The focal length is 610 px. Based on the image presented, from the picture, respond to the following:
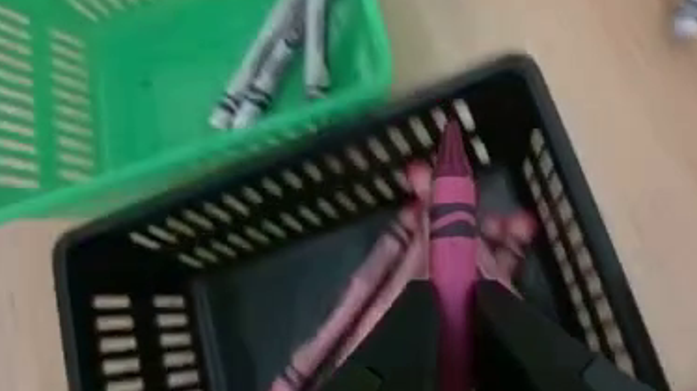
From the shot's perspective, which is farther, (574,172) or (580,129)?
(580,129)

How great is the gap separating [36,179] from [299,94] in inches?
3.97

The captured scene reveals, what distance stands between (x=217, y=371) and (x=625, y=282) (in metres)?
0.146

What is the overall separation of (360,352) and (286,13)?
7.33 inches

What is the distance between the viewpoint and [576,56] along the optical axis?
0.669ft

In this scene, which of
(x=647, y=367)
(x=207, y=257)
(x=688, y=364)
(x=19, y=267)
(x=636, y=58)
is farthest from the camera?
(x=19, y=267)

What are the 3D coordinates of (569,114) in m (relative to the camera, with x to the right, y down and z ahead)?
(0.075, -0.028, 0.201)

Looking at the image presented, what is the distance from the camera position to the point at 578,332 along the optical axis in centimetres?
17.4

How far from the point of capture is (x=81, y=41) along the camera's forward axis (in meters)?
0.273

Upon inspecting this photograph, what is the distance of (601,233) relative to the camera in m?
0.140

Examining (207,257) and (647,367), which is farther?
(207,257)

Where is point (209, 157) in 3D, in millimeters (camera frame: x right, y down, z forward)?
(-40, -11, 182)

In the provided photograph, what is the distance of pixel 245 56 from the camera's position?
25.0cm

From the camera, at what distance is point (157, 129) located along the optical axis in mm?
255

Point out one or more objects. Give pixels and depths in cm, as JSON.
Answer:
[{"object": "pinkish-red crayon", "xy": [448, 235], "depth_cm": 10.7}, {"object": "black tray", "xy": [148, 259], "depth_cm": 21.0}, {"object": "green tray", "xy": [36, 140], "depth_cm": 23.7}]

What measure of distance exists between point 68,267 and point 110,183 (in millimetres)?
29

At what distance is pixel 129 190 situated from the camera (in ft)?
0.669

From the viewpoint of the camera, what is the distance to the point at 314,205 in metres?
0.201
